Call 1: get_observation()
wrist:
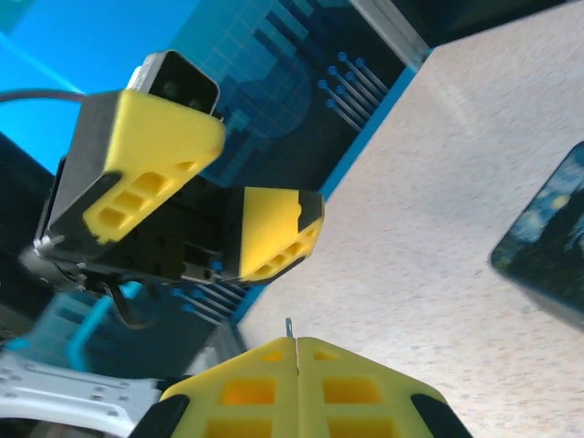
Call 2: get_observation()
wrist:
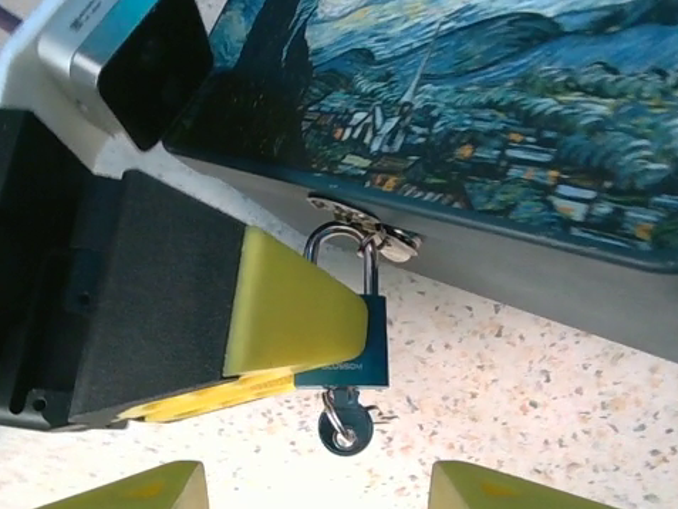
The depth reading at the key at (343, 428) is 14.0 centimetres.
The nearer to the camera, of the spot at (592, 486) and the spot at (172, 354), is the spot at (172, 354).
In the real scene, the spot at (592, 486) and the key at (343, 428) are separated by 9.2 centimetres, point to point.
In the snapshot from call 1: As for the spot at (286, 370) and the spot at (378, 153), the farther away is the spot at (378, 153).
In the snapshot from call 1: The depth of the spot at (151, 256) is 18.1 centimetres.
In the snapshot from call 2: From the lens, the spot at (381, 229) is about 14.8 centimetres away.
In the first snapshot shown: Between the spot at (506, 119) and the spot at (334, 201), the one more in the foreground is the spot at (506, 119).
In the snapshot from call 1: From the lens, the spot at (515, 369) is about 29.4 centimetres away.
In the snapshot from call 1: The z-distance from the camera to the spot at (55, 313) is 67.4 centimetres.
